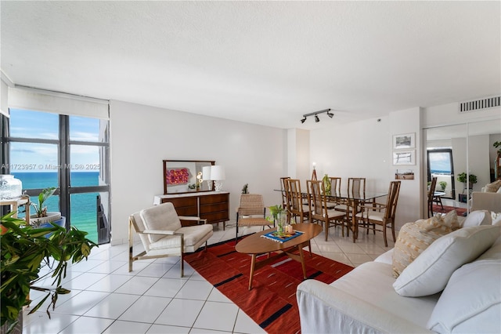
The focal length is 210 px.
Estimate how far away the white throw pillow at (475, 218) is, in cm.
173.8
